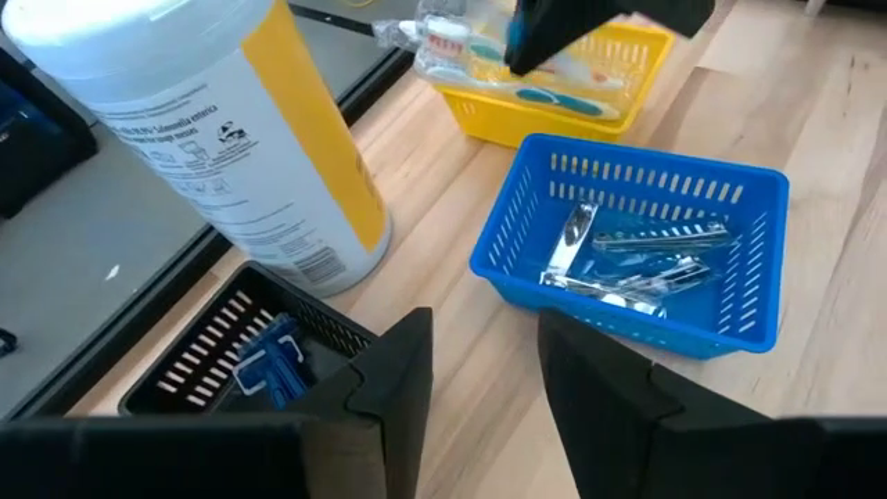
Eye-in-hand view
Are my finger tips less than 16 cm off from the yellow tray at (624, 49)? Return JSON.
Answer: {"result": false}
